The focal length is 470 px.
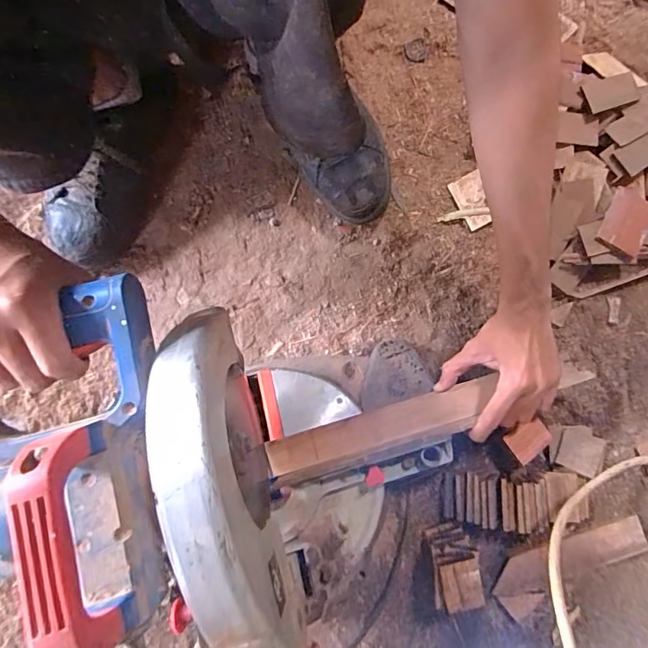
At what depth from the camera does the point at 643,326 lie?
0.513 m

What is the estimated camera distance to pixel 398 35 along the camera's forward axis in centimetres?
57.8

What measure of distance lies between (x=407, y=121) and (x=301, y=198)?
0.557 ft

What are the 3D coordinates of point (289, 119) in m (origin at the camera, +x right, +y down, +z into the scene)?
(-0.028, -0.173, 0.382)

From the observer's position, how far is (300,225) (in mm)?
587

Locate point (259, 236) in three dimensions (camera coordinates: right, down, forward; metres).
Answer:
(-0.077, -0.113, 0.592)

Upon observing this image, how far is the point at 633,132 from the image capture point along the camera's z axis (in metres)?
0.486

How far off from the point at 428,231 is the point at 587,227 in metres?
0.184

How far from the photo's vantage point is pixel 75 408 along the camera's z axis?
59.0 centimetres

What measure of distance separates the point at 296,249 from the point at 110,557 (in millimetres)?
353

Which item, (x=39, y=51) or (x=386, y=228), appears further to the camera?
(x=386, y=228)

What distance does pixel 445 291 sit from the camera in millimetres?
553

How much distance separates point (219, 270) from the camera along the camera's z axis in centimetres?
59.5

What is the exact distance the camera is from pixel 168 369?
35.2cm

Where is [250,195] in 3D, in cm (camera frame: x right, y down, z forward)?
(-9.0, -16.7, 59.7)

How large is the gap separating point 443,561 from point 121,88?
1.905ft

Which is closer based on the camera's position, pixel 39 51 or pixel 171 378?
pixel 171 378

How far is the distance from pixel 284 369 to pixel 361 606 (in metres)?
0.257

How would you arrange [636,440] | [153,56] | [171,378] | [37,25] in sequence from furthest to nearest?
[153,56], [636,440], [37,25], [171,378]

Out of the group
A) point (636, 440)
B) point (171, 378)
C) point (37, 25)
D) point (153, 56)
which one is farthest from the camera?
point (153, 56)

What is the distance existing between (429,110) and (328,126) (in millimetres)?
286

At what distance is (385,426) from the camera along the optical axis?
500 millimetres
